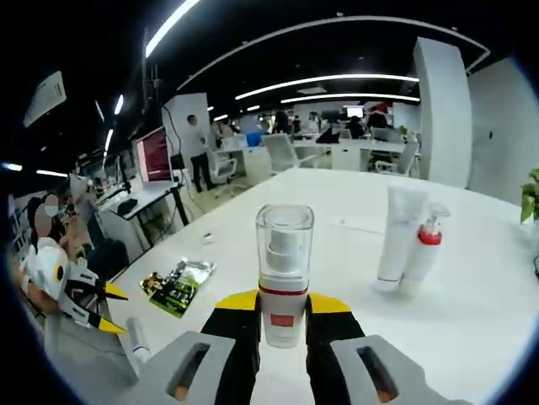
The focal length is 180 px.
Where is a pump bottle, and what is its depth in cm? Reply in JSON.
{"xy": [284, 274], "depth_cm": 8.8}
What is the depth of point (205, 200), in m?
2.856
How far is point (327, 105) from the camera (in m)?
4.261
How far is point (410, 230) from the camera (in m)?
0.194
